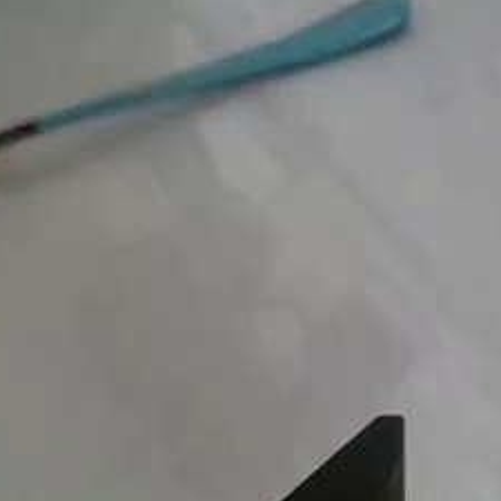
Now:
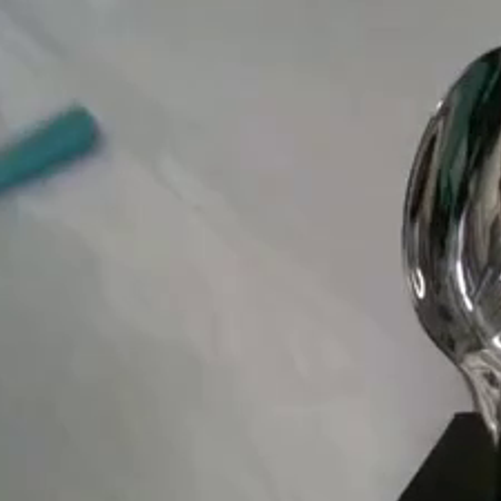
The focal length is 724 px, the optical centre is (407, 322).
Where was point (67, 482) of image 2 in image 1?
[371, 367]
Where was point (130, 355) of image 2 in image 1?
[440, 242]
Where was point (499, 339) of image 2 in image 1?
moved
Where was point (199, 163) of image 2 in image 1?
out of view
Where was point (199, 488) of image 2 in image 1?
out of view
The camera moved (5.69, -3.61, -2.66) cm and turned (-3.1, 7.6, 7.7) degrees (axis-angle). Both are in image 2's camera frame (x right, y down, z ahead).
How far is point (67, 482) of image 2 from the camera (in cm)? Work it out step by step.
In image 1: (371, 367)
Lens distortion: small
With the camera's turn undone = (371, 367) rotated by (3.1, -7.6, -7.7) degrees = (278, 339)
Shift in x = 278 − 67 = 211 px
Pixels from centre = 278 − 407 = -129 px
Depth = (focal length × move right − pixels from centre × move ahead) ÷ shift = (724 × 5.69 − (-129) × (-2.66)) ÷ 211 = (4119.56 − 343.14) ÷ 211 = 3776.42 ÷ 211 = 17.9 cm
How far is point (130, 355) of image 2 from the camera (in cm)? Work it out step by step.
In image 1: (440, 242)
Lens distortion: small
With the camera's turn undone = (440, 242) rotated by (3.1, -7.6, -7.7) degrees = (330, 204)
Shift in x = 330 − 130 = 200 px
Pixels from centre = 330 − 407 = -77 px
Depth = (focal length × move right − pixels from centre × move ahead) ÷ shift = (724 × 5.69 − (-77) × (-2.66)) ÷ 200 = (4119.56 − 204.82) ÷ 200 = 3914.74 ÷ 200 = 19.6 cm
